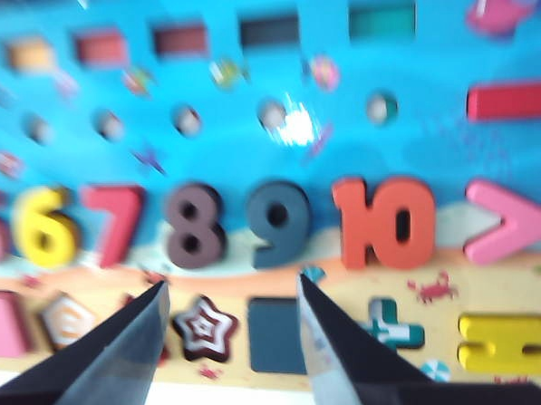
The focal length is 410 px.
how much further forward from fingertips to the small red bar at <507, 100>
0.043 m
Is the small red bar at <507, 100> further left than the gripper is?
no
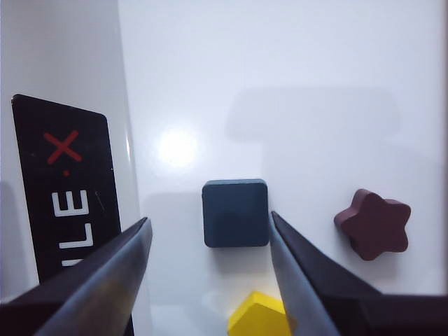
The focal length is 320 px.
how much further forward from fingertips to the navy-grey cube
0.017 m
Is the brown star block further left than the gripper is?
no
